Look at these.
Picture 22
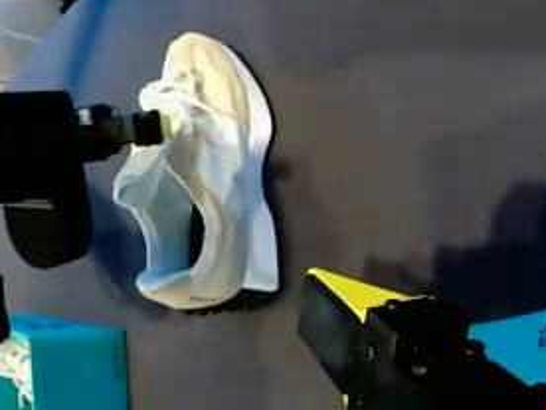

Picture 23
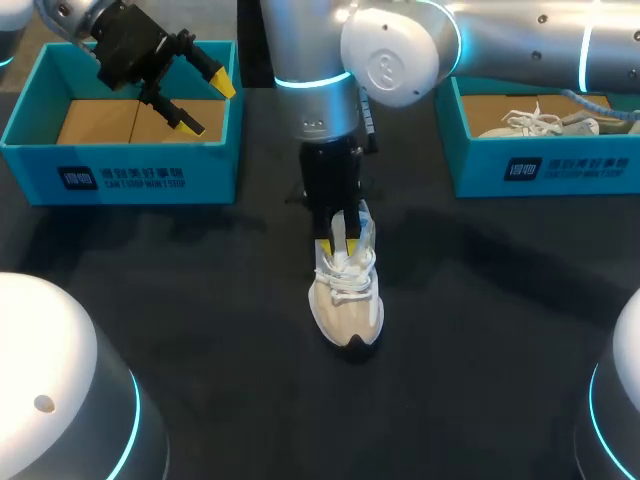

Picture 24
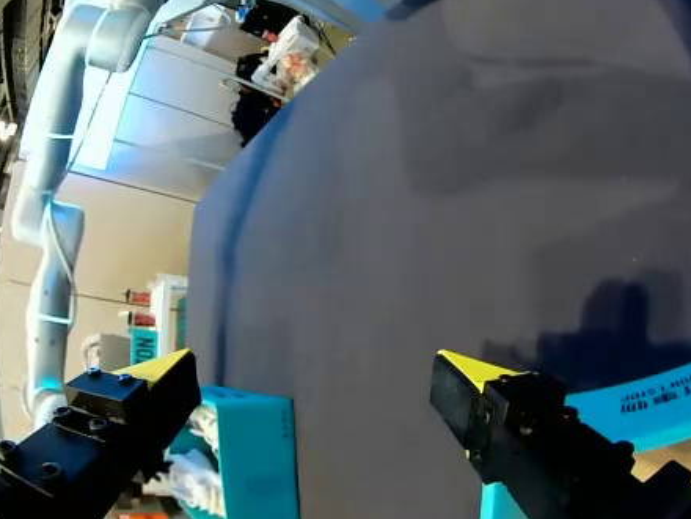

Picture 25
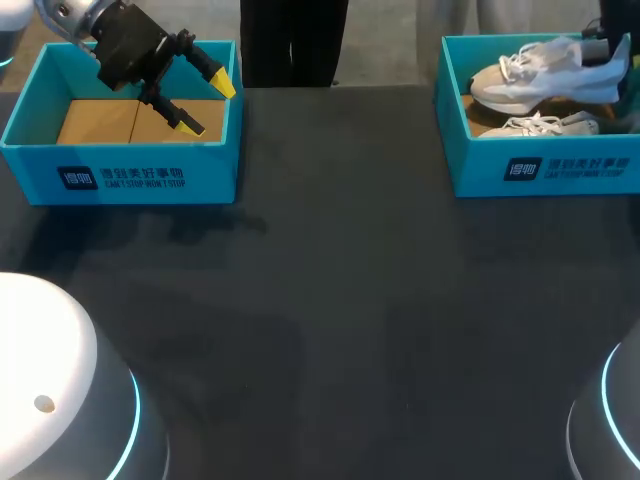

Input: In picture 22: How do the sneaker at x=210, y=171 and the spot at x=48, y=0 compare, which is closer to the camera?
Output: sneaker at x=210, y=171
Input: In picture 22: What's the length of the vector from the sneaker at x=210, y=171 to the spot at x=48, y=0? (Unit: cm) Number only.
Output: 268.3
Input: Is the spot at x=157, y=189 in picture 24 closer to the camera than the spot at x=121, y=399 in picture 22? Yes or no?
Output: no
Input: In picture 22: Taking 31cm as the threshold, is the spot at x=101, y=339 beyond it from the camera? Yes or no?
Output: yes
